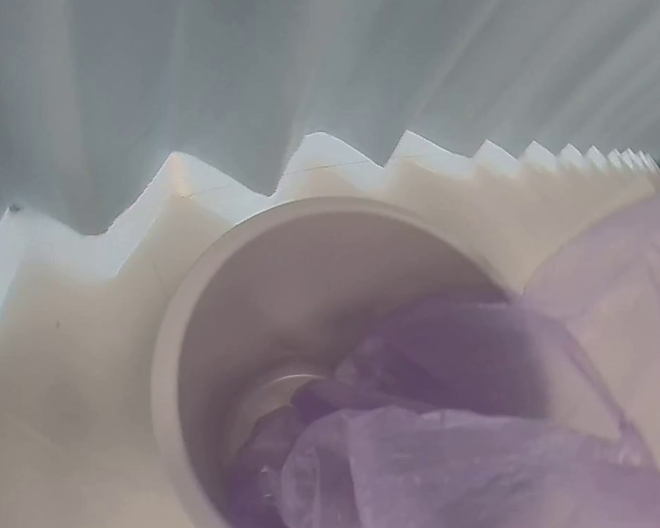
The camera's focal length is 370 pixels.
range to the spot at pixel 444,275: 0.306m
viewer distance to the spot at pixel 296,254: 0.278m
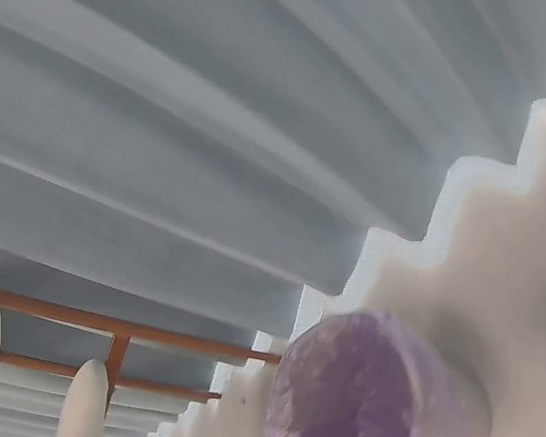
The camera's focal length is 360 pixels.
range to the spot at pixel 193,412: 1.061m
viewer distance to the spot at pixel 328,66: 0.497m
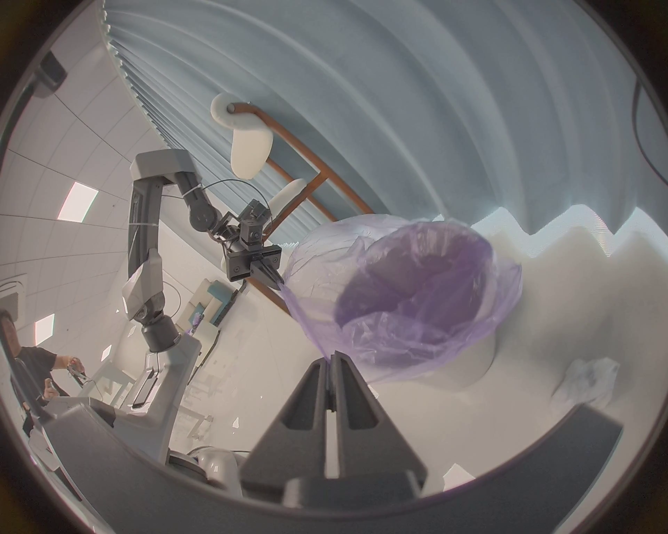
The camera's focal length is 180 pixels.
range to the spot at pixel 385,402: 0.350m
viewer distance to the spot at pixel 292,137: 0.462m
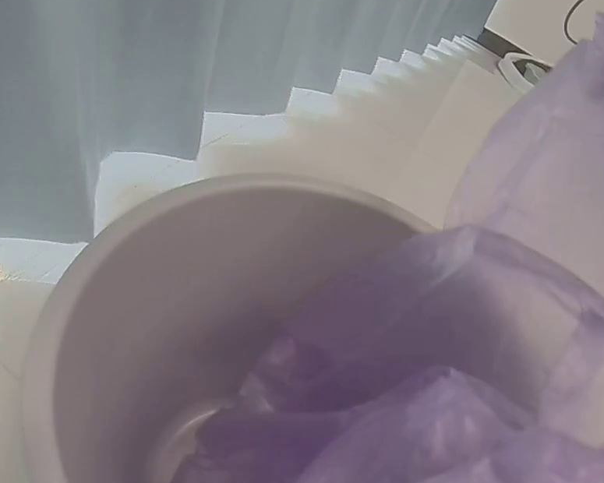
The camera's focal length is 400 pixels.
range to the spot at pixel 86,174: 0.369m
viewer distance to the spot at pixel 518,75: 1.564m
